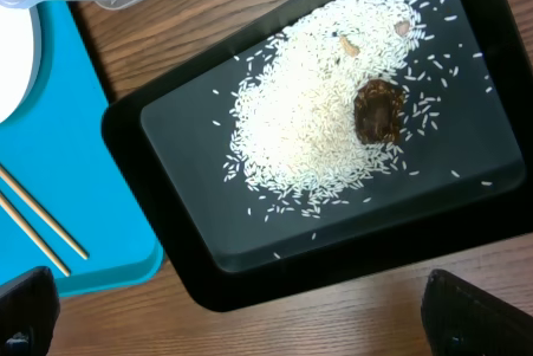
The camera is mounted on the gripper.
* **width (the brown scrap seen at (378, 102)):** 2.9cm
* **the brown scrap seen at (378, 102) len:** 4.3cm
